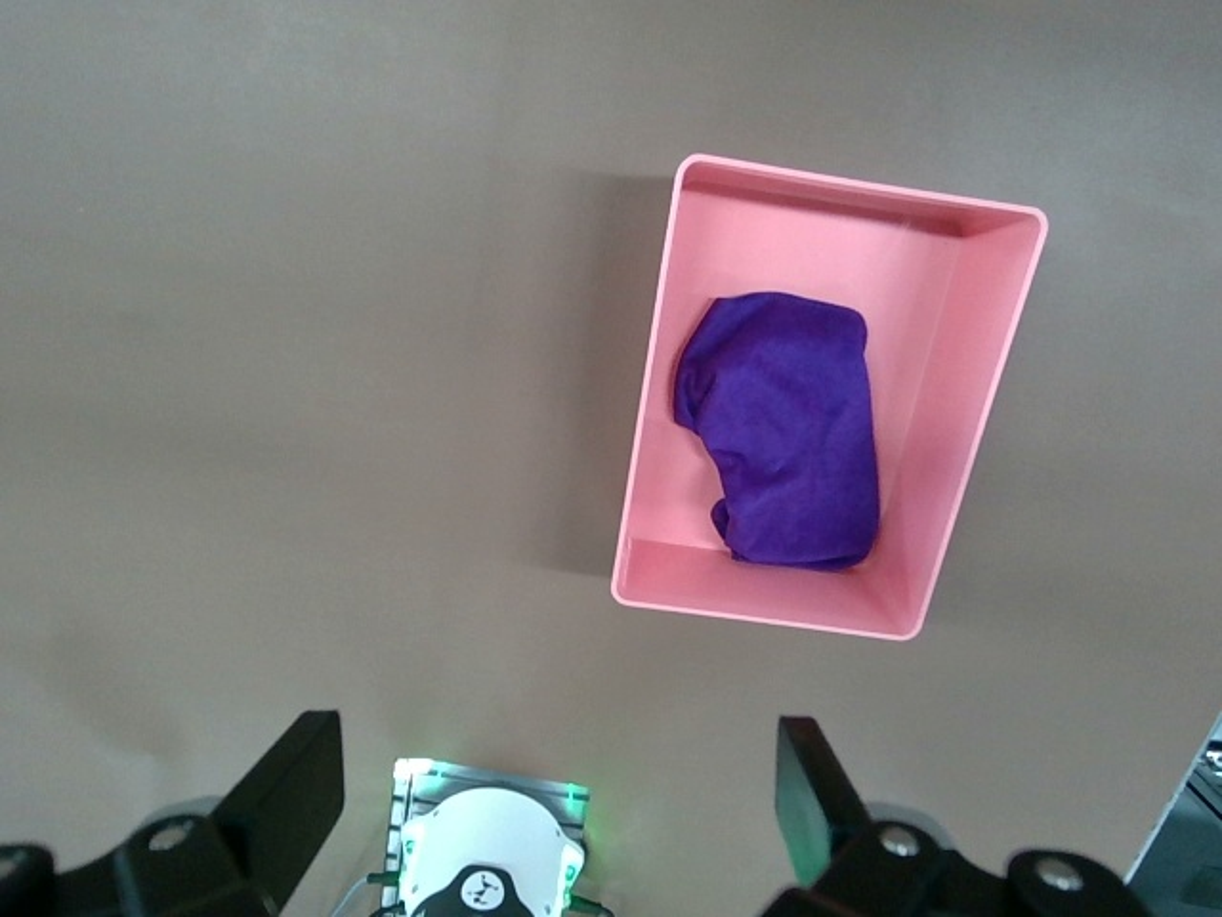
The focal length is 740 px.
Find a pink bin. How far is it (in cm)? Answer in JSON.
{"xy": [936, 268], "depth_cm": 57.1}
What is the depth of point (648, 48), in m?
0.524
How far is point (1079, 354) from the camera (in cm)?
59.2
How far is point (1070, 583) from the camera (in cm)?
66.1
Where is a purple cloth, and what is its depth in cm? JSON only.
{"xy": [770, 381], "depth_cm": 57.1}
